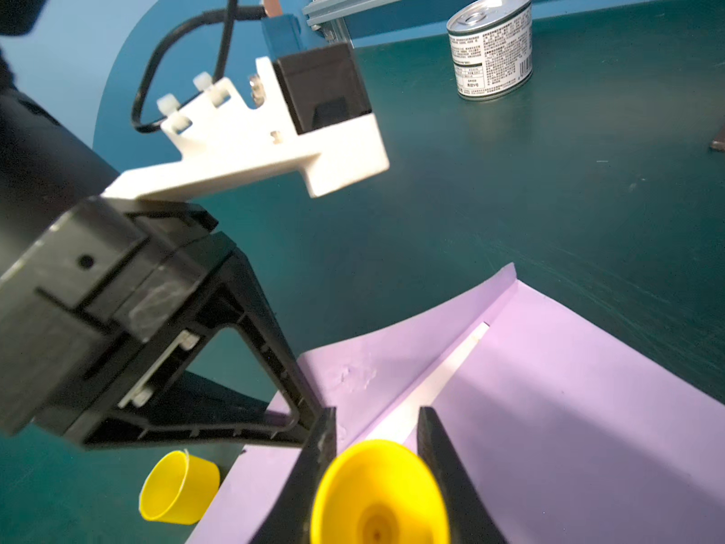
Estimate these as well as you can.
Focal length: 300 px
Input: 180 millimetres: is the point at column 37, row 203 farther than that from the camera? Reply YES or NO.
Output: NO
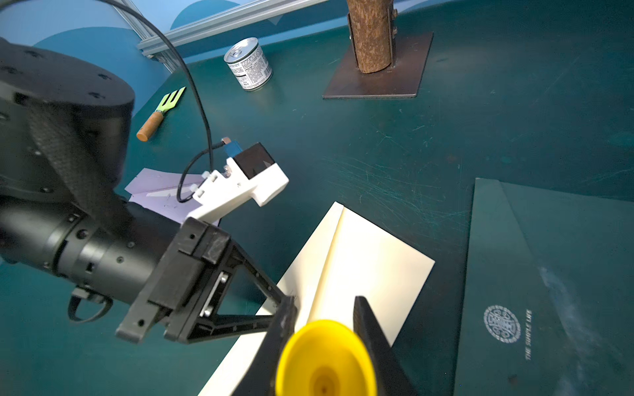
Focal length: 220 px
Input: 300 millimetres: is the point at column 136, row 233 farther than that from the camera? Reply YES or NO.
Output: NO
